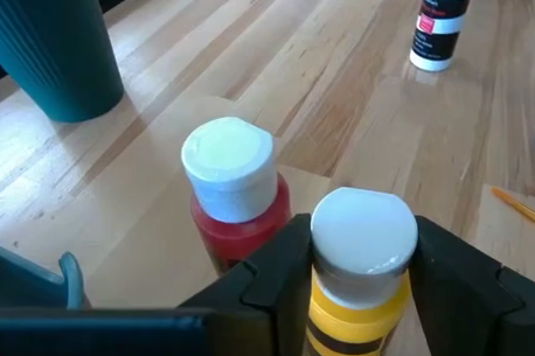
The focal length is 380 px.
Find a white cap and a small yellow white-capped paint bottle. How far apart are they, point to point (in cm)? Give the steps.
White cap: at (228, 146), depth: about 11.0 cm
Small yellow white-capped paint bottle: at (363, 223), depth: about 9.4 cm
Offset across the image: about 4.3 cm
Depth offset = 11.0 - 9.4 = 1.6 cm
Straight-line distance = sqrt(offset across the image^2 + depth offset^2) = sqrt(4.3^2 + 1.6^2) = 4.6 cm
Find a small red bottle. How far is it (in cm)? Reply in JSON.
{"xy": [242, 213], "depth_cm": 11.6}
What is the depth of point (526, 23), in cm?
36.9
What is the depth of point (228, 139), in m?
0.112
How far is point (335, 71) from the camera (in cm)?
30.7
